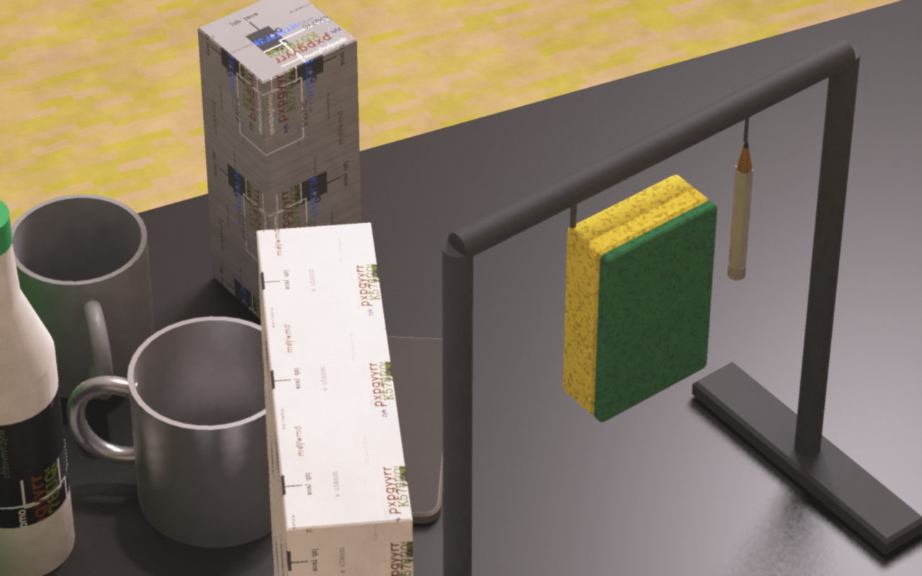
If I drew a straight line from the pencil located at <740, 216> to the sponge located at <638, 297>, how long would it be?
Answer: about 9 centimetres
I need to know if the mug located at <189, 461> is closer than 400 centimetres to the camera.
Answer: yes
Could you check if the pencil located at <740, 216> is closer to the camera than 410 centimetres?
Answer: yes
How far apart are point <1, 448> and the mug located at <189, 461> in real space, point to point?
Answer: about 10 centimetres
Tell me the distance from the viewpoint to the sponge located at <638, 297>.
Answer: about 162 centimetres
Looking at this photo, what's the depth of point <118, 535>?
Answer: about 182 centimetres
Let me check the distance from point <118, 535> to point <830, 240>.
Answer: about 42 centimetres
